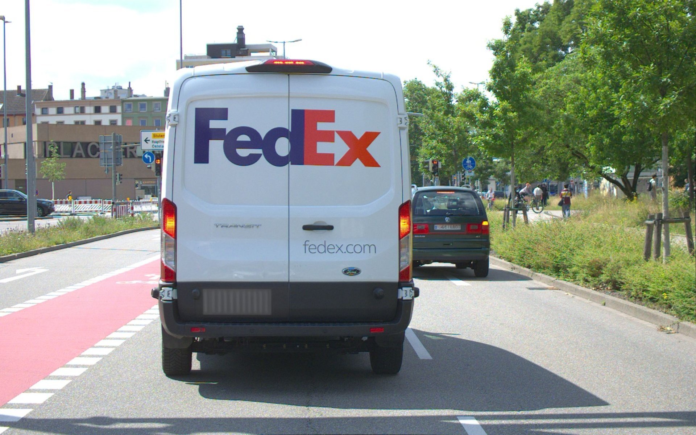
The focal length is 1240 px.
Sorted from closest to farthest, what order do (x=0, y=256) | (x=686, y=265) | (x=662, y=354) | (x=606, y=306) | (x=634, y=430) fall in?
(x=634, y=430) → (x=662, y=354) → (x=686, y=265) → (x=606, y=306) → (x=0, y=256)

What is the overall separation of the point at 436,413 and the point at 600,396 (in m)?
1.50

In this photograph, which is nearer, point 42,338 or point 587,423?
point 587,423

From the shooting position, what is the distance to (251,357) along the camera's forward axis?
10186 mm

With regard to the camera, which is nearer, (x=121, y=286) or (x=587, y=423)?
(x=587, y=423)

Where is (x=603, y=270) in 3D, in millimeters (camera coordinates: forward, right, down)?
(19690, 4083, 901)

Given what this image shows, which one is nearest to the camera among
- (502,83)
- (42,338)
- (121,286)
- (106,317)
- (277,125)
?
(277,125)

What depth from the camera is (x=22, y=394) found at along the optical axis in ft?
30.8

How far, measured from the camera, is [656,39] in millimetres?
17785

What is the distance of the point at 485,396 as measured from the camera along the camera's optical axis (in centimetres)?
955

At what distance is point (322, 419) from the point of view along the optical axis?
28.0ft

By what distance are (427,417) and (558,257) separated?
13.7 metres

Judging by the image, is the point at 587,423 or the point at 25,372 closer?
the point at 587,423

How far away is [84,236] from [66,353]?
1009 inches

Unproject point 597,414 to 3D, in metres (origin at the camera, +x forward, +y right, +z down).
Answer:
(8.77, 1.78, 1.41)

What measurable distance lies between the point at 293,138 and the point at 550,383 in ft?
9.87

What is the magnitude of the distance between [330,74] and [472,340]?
15.5 ft

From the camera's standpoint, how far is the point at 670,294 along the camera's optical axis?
15.6 m

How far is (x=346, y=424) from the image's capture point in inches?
333

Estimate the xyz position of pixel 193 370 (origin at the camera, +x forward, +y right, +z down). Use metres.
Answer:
(9.97, -1.22, 1.26)

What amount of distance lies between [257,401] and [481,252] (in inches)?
559

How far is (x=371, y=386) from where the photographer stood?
999 cm

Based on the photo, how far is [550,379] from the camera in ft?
33.9
